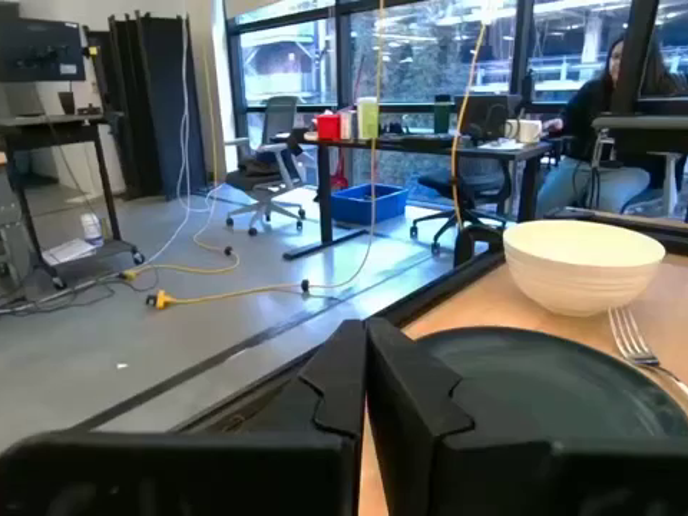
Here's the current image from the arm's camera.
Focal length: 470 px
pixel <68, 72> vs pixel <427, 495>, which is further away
pixel <68, 72>
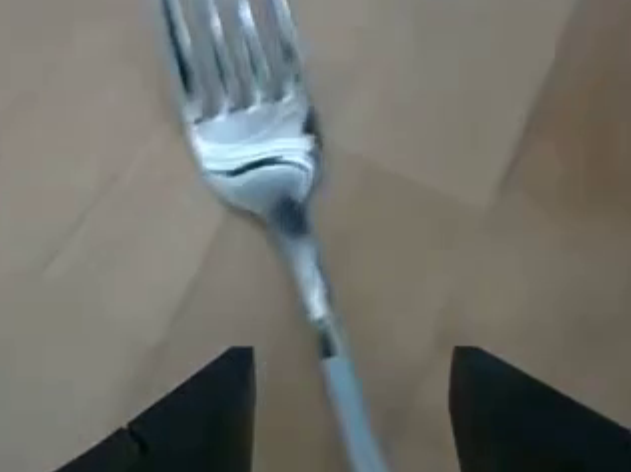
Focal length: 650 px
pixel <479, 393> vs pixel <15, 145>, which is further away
pixel <15, 145>
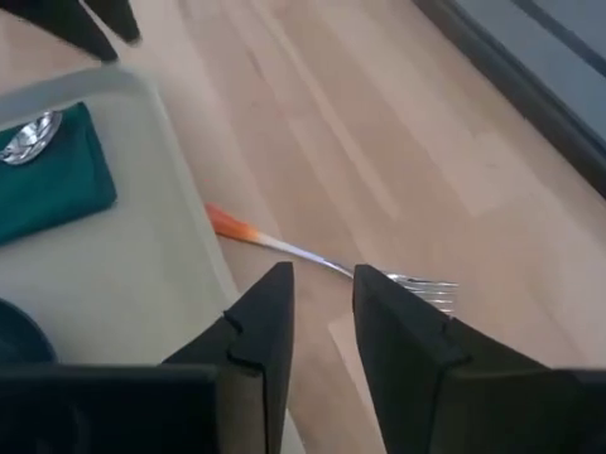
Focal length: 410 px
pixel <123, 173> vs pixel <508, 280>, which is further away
pixel <123, 173>
